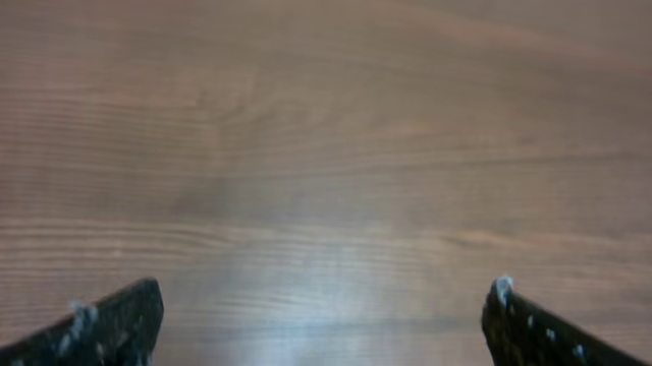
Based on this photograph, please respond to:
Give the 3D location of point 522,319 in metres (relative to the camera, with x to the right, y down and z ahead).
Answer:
(0.046, 0.032, 0.078)

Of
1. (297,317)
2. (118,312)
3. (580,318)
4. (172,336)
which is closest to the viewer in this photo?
(118,312)

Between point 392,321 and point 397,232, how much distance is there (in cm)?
7.2

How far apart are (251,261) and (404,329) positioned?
122 mm

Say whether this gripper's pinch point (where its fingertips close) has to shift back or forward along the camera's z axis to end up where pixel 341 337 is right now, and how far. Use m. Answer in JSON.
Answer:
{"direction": "forward", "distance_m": 0.130}

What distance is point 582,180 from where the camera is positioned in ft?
1.230

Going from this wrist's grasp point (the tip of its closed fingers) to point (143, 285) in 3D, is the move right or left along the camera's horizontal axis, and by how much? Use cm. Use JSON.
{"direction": "left", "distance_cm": 4.8}

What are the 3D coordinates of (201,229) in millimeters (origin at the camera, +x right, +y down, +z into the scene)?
(-92, 33, 240)

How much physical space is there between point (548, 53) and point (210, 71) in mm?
509

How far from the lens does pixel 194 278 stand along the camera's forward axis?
222 mm

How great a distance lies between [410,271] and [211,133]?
20.2cm

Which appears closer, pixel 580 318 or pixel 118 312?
pixel 118 312

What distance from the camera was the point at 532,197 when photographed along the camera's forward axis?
0.340m

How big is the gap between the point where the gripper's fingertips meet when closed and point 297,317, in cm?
14.3

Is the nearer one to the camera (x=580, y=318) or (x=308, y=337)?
(x=308, y=337)

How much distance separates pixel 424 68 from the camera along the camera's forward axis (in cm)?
41.0

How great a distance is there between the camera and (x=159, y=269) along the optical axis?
21.9 cm

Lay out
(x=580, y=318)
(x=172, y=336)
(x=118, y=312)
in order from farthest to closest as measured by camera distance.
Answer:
(x=580, y=318)
(x=172, y=336)
(x=118, y=312)

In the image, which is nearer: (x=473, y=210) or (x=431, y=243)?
(x=431, y=243)

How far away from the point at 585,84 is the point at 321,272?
50.9 centimetres

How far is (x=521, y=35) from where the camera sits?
0.523 meters

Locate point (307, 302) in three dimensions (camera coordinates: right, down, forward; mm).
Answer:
(-14, 83, 232)

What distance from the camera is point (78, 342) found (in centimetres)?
6.4

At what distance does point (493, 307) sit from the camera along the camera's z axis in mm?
91

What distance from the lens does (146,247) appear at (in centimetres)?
22.4

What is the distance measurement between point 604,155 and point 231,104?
0.451 m

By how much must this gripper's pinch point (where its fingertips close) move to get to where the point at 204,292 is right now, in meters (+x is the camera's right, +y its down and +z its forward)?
(-0.081, 0.039, 0.124)
